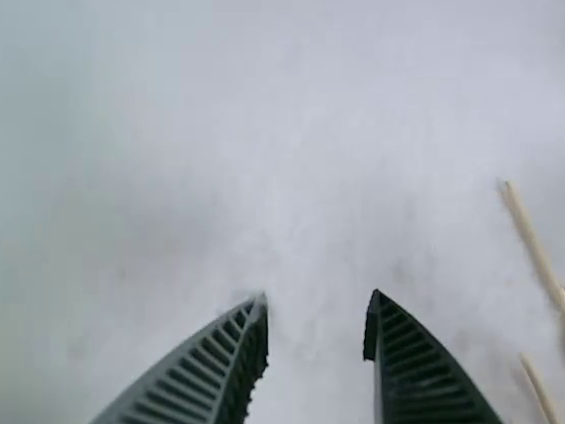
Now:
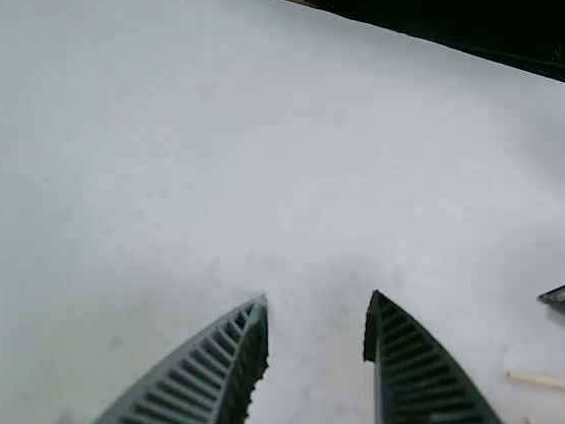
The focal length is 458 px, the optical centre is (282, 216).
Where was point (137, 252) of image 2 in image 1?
[136, 173]
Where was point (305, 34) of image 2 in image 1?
out of view
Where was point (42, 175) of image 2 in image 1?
[26, 81]
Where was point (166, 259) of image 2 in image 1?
[166, 181]
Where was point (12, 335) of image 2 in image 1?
[19, 260]
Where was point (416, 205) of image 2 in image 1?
[438, 119]
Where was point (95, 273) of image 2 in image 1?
[94, 196]
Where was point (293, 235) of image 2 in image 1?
[301, 154]
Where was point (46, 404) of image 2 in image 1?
[60, 327]
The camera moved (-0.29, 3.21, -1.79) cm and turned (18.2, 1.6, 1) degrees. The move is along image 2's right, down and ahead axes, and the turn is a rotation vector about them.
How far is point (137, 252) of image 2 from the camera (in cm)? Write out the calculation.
Match in image 1: (136, 173)
Lens distortion: small
Corrected for the turn = (136, 173) rotated by (-18.2, -1.6, -1) degrees = (119, 323)
Disparity in y = 323 - 252 = 71 px
Pixels from centre = 323 - 216 = 107 px
Depth = (focal length · move down - pixels from centre · move ahead) / disparity = (458 · 3.21 - 107 · (-1.79)) / 71 = (1470.18 - (-191.53)) / 71 = 1661.71 / 71 = 23.4 cm
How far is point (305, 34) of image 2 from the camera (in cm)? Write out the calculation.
Match in image 1: out of view, so can't triangulate
Depth ≈ 35.9 cm
